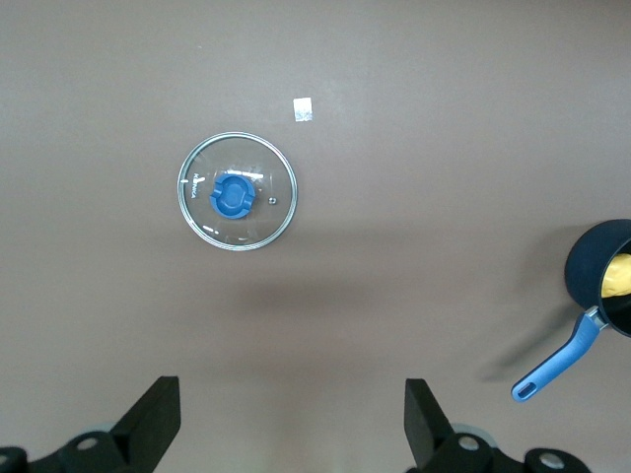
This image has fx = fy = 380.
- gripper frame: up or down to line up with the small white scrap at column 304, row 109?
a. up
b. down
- a
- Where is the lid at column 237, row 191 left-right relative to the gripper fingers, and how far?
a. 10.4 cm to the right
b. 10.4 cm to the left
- b
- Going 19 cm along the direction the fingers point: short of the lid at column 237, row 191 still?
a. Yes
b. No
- a
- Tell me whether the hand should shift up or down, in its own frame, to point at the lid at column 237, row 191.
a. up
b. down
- a
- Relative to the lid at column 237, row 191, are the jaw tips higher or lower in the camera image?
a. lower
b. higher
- a
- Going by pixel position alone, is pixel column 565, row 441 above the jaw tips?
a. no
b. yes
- a
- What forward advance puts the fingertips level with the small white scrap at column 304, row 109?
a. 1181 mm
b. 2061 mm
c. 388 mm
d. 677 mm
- c
